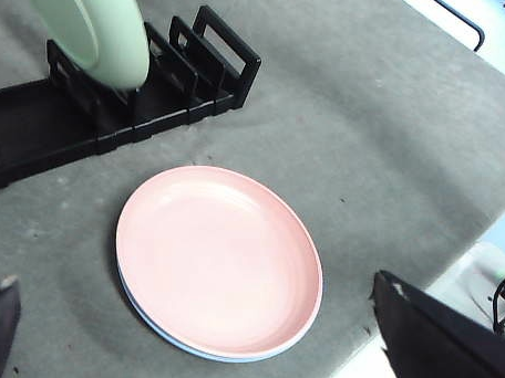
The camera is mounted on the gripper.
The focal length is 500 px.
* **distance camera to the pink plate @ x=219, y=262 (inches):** 19.1
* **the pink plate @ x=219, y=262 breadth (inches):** 7.8
